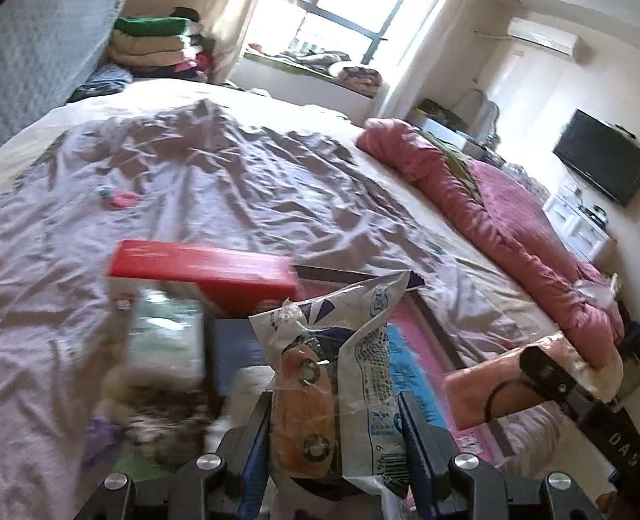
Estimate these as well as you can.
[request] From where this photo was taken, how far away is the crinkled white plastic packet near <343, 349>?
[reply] It's 4.0 in away.
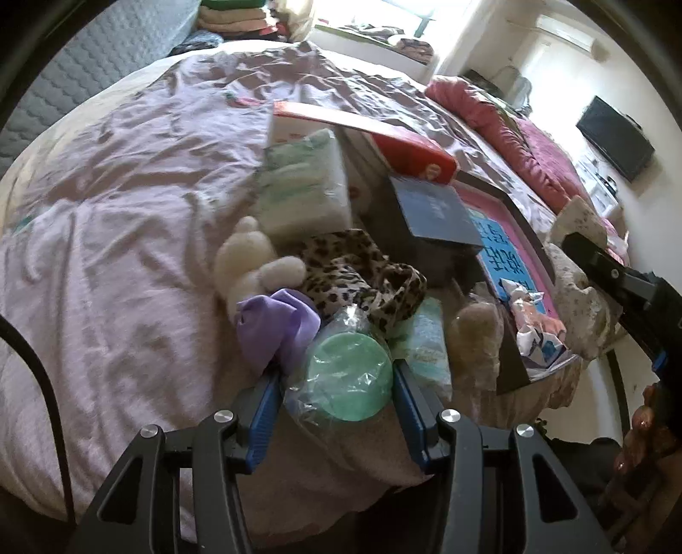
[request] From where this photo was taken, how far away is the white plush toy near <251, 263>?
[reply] It's 4.8 in away.
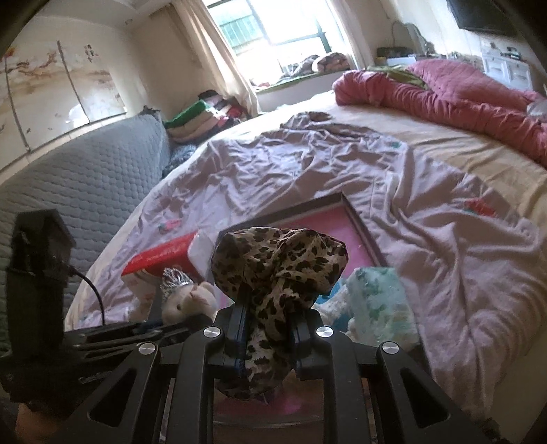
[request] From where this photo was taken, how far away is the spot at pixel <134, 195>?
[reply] It's 39.5 in away.
